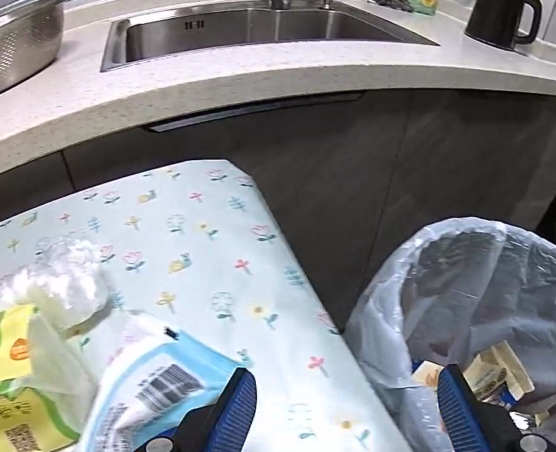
[request] I'd like the distance from the camera to the floral table near column 246, row 268.
A: 28.4 centimeters
B: 17.7 centimeters
C: 72.8 centimeters
D: 45.5 centimeters
[reply] A
[request] Given the lined trash bin near column 465, row 268 and the blue-white packet near column 155, row 390, return the one farther from the camera.
A: the blue-white packet
B: the lined trash bin
[reply] B
[request] From where this photo was taken, how far away is the surface at column 227, row 423?
A: 5.5 centimeters
B: 15.5 centimeters
C: 25.9 centimeters
D: 9.3 centimeters
[reply] D
[request] Which sits further from the lens, the surface at column 485, row 329 or the surface at column 61, row 70?
A: the surface at column 485, row 329
B: the surface at column 61, row 70
[reply] B
[request] The surface at column 374, row 215 or the surface at column 137, row 211: which one is nearer the camera?
A: the surface at column 374, row 215
B: the surface at column 137, row 211
[reply] B
[request] Camera distance of the surface at column 120, row 237?
A: 20.2 centimeters
B: 31.1 centimeters
C: 13.2 centimeters
[reply] B
